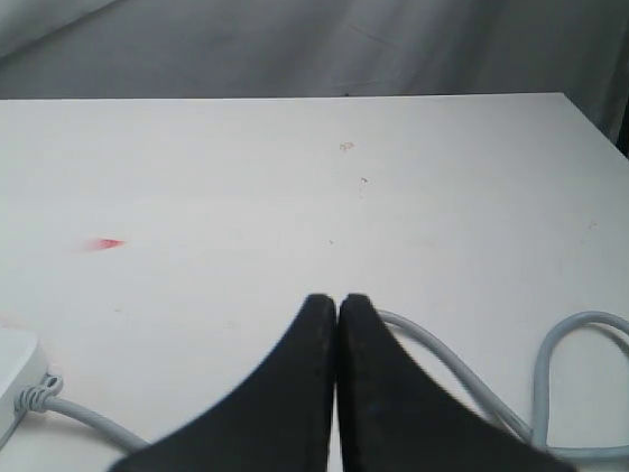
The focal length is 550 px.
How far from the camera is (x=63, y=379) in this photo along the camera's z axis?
0.333 metres

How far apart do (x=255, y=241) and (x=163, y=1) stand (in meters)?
0.589

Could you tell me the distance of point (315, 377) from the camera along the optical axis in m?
0.083

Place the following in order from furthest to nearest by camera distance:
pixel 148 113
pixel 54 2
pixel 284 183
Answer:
1. pixel 54 2
2. pixel 148 113
3. pixel 284 183

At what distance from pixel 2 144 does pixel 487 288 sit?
19.46 inches

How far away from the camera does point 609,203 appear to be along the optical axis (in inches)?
18.97

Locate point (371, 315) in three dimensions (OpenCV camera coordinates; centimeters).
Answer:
(1.1, 1.5, 10.5)

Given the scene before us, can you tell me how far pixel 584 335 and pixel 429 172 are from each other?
222mm

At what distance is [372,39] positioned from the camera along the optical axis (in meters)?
0.907

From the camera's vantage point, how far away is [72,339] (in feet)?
1.176

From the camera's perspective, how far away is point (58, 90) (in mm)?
930

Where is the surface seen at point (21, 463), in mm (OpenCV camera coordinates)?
(-146, 114, 290)

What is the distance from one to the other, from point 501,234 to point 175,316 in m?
0.260

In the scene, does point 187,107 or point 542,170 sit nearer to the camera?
point 542,170

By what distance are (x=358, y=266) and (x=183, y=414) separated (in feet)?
0.539

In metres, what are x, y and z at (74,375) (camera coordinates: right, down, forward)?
(-0.140, 0.081, 0.335)

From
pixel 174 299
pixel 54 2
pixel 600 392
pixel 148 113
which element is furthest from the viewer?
pixel 54 2

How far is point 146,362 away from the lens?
1.125ft

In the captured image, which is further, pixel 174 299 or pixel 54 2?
pixel 54 2

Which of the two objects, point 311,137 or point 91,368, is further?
point 311,137

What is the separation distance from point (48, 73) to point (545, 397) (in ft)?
2.942

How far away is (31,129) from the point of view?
1.982ft

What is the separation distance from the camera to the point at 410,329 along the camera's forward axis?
354mm
